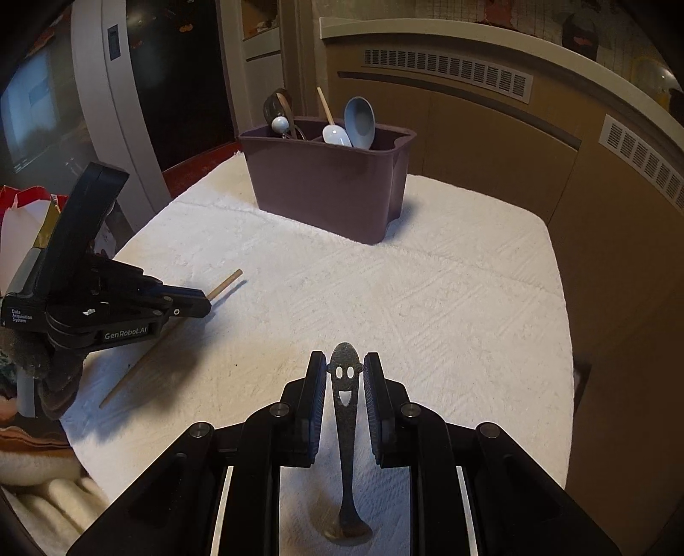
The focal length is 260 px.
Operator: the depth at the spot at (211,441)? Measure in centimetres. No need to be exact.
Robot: 6
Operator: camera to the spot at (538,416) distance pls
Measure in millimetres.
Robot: 152
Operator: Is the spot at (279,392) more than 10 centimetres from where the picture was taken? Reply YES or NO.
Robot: YES
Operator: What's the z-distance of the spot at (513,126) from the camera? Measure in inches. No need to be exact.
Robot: 18
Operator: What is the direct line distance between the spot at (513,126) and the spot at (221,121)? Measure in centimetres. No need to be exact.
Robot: 232
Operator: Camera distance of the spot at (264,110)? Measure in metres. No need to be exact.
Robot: 0.27
